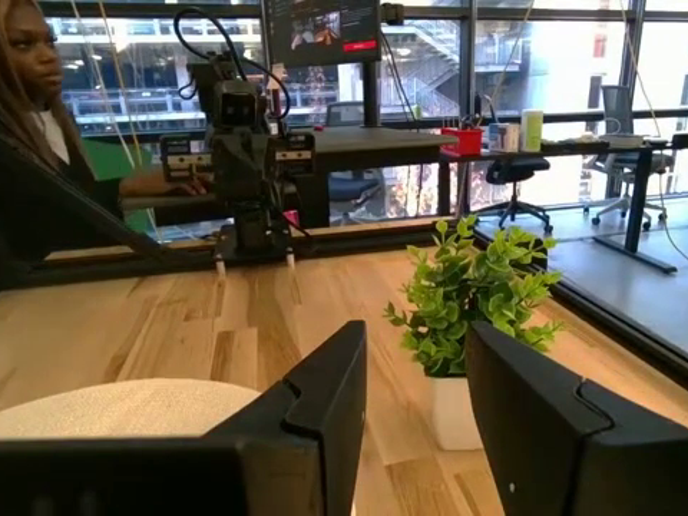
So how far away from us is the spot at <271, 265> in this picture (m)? 0.734
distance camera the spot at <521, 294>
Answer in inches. 12.1
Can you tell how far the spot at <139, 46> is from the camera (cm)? 285.1
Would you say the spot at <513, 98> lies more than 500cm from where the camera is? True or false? false
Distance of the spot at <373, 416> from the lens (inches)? 14.7
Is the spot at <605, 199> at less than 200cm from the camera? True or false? false
